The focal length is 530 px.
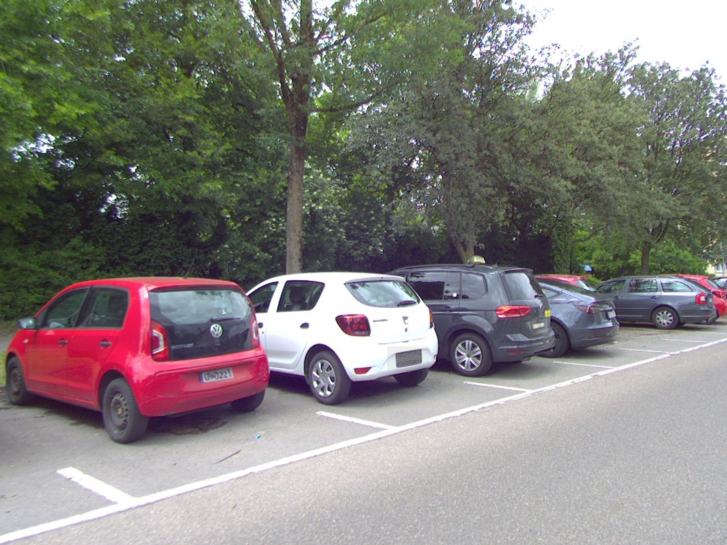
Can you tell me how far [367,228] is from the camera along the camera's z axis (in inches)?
773

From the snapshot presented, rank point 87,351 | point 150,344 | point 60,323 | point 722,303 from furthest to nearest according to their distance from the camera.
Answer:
point 722,303, point 60,323, point 87,351, point 150,344

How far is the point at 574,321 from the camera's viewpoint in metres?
9.46

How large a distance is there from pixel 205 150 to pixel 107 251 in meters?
3.77

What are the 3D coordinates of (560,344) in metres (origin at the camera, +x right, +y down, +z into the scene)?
(3.53, 1.25, 9.57)

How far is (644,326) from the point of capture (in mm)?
15091

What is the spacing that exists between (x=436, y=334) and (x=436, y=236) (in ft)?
54.3

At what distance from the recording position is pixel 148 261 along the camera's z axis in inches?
583

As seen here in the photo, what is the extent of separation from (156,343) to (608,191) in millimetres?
14576

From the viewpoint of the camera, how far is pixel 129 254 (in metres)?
14.6

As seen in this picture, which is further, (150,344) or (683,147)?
(683,147)

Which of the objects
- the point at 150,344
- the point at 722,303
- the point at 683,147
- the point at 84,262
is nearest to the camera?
the point at 150,344

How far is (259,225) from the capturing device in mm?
16595

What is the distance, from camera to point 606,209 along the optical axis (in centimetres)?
1736

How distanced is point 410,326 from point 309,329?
48.3 inches

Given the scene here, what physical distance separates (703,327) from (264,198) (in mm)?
13068

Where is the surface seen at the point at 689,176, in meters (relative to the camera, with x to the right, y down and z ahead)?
(12.54, -3.56, 20.57)

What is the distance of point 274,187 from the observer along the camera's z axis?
16328 millimetres

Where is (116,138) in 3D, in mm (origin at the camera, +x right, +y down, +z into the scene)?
(-6242, -3254, 13109)

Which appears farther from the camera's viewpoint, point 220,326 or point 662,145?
point 662,145

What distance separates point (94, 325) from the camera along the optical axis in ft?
17.1

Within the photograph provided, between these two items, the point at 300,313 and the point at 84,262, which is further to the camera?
the point at 84,262

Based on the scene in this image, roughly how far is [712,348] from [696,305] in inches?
179
